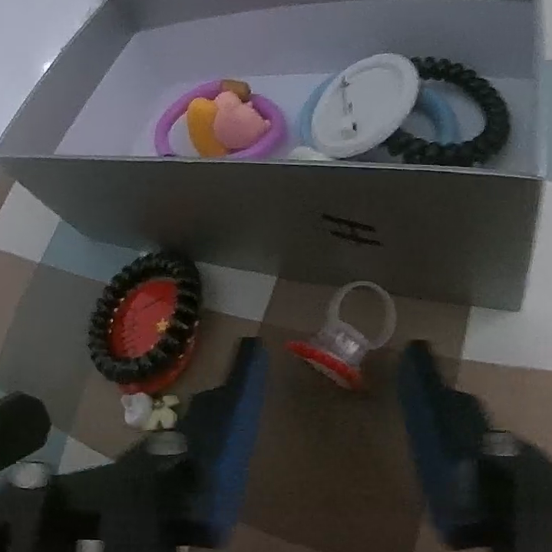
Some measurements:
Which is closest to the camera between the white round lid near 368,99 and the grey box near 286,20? I'd say the white round lid.
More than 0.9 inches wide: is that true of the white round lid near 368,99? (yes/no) Yes.
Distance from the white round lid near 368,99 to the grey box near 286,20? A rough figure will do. Close to 2 inches.
